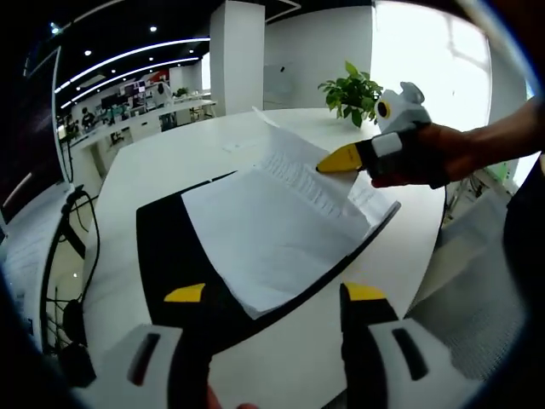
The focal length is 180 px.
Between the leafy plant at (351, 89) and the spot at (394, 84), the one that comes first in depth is the leafy plant at (351, 89).
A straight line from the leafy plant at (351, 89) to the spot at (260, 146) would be 0.651 metres long.
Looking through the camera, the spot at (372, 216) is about 0.286 metres away.
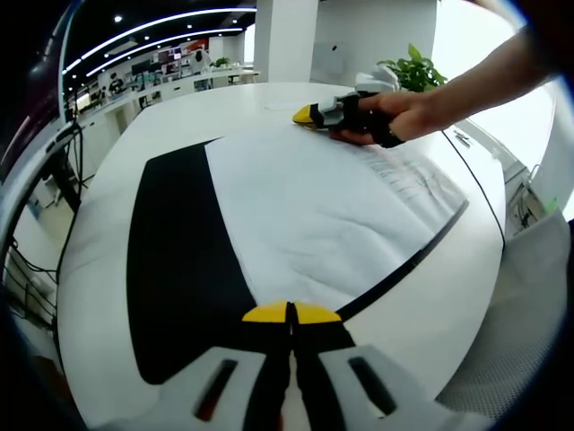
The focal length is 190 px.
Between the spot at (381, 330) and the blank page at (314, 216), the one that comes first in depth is the spot at (381, 330).
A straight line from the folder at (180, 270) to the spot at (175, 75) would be 4.213 metres long.
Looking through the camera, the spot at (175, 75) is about 2.436 metres away.
